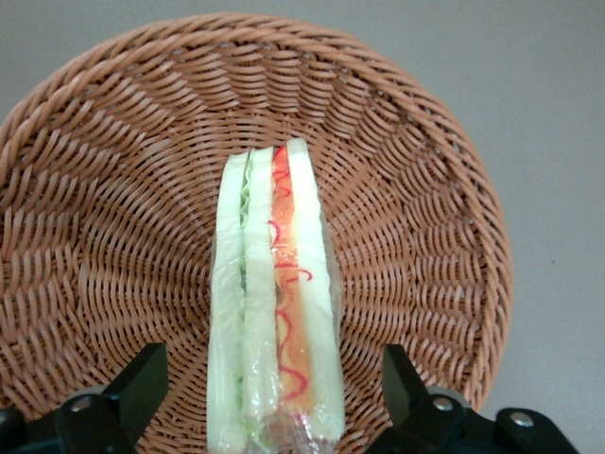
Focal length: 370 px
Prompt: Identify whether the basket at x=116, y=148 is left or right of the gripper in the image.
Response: Left

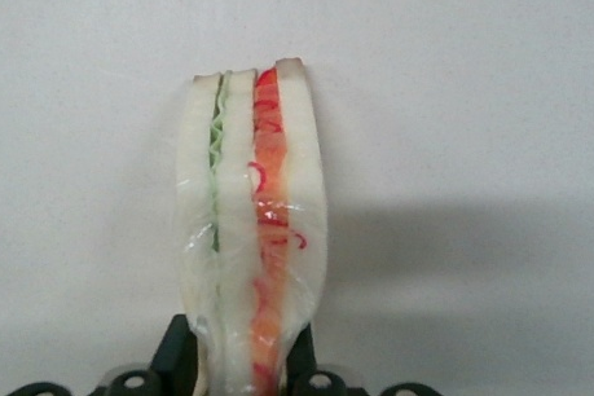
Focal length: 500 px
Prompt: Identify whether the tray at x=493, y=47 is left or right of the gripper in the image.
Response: Right

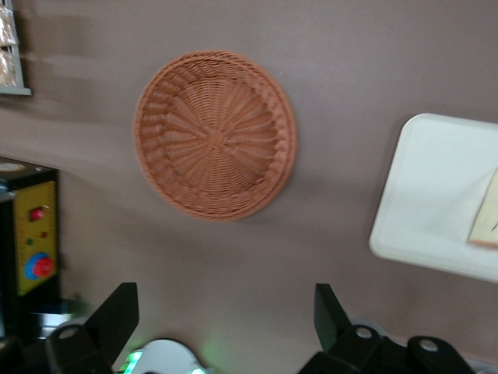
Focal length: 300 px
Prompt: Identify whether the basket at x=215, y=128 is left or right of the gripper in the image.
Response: Left

